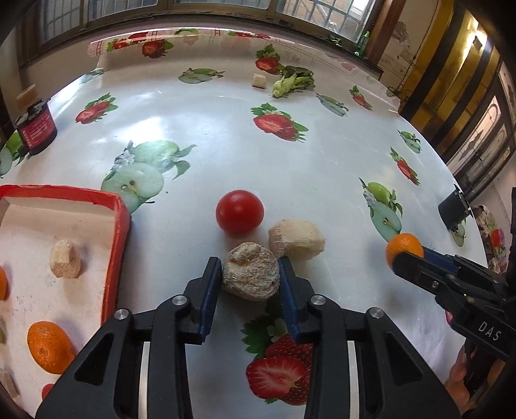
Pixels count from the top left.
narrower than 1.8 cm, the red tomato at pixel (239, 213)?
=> no
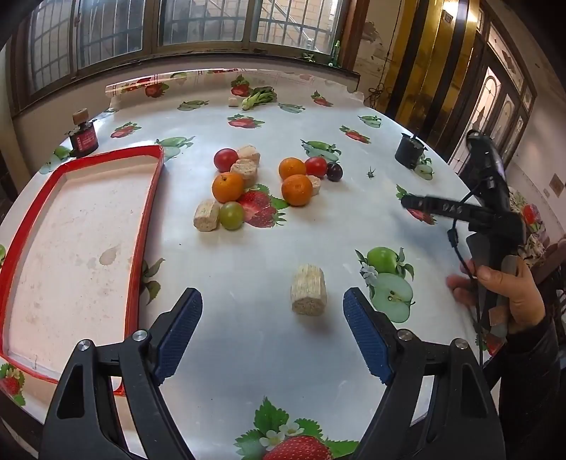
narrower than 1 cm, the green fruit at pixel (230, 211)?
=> no
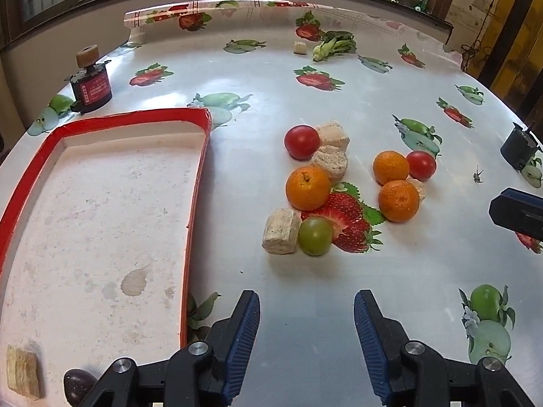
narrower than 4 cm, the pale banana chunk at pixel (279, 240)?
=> yes
